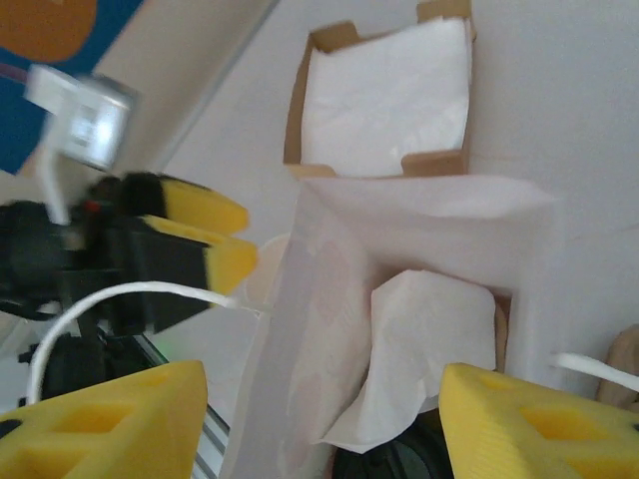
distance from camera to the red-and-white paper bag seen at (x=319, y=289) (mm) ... 234
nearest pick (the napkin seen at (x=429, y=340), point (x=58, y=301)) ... point (x=58, y=301)
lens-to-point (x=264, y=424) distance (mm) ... 194
